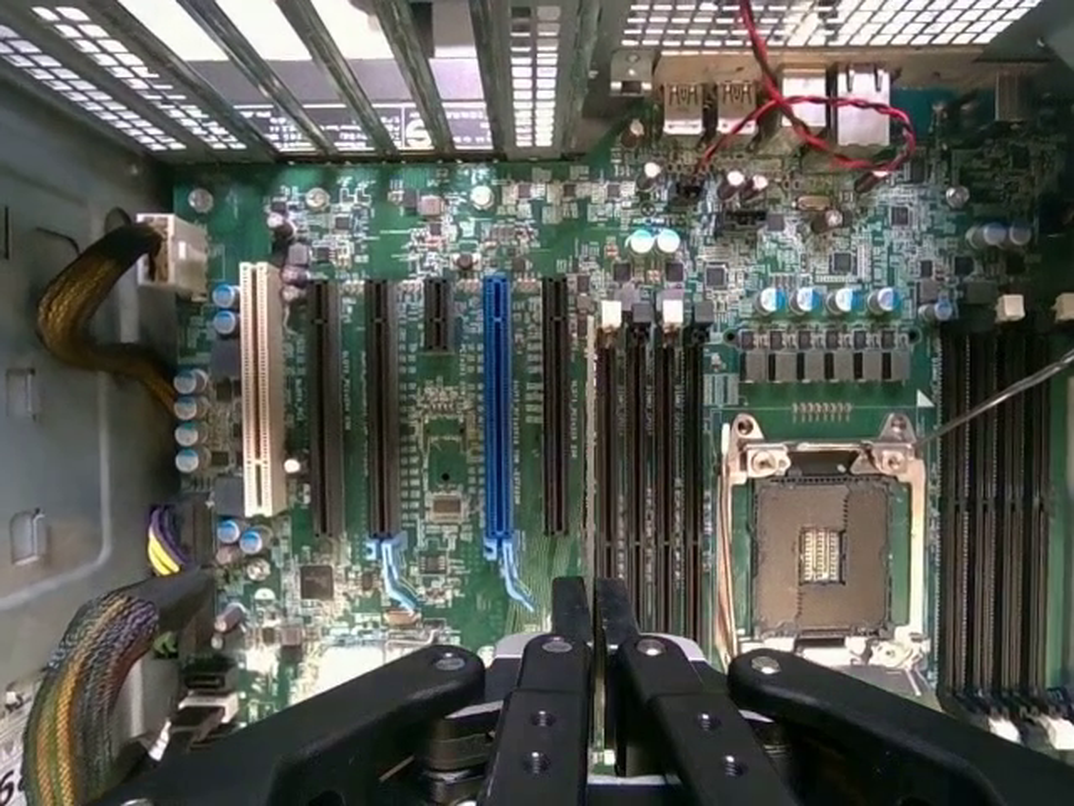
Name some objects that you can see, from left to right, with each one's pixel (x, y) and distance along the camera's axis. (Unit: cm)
1. black yellow power cable: [67, 306]; 16.5 cm
2. multicolored cable bundle: [69, 749]; 15.3 cm
3. multicolored cable bundle: [165, 553]; 19.9 cm
4. green motherboard: [502, 382]; 22.8 cm
5. red wire: [776, 101]; 20.1 cm

